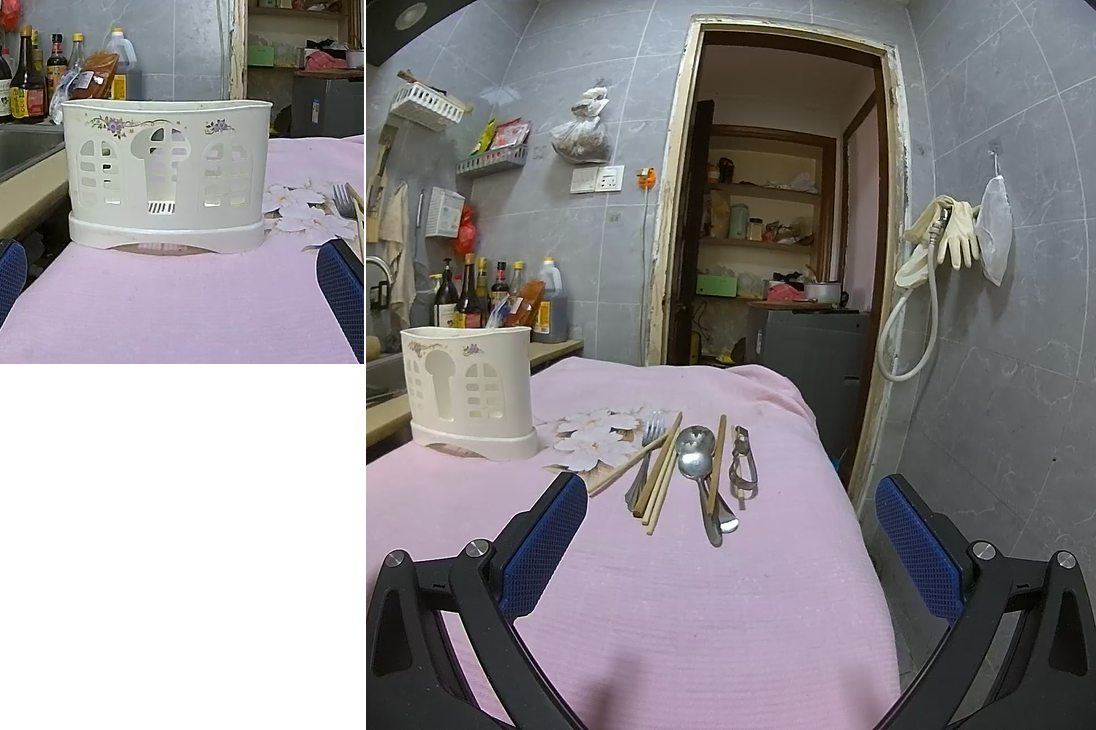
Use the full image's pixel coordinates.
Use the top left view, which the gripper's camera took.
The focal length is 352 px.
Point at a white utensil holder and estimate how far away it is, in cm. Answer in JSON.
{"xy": [166, 180], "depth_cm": 28.6}
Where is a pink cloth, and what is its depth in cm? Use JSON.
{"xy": [166, 358], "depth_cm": 17.4}
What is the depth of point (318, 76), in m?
1.375
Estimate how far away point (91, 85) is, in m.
0.912
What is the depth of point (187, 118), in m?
0.273
